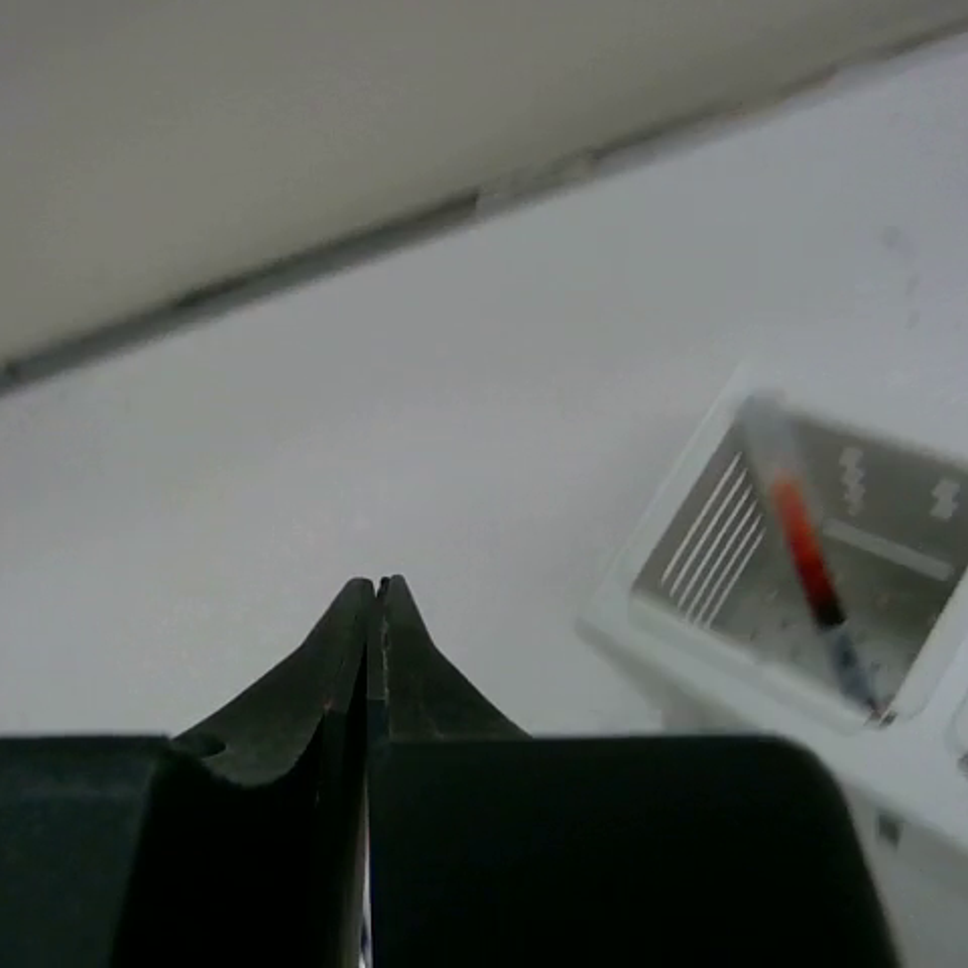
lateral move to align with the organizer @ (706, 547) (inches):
4.1 to the right
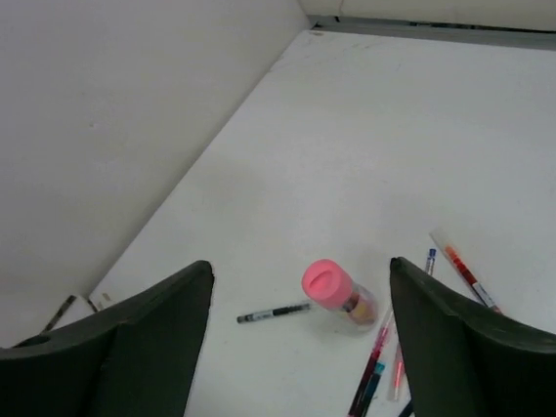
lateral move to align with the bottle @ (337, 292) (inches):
1.1 to the right
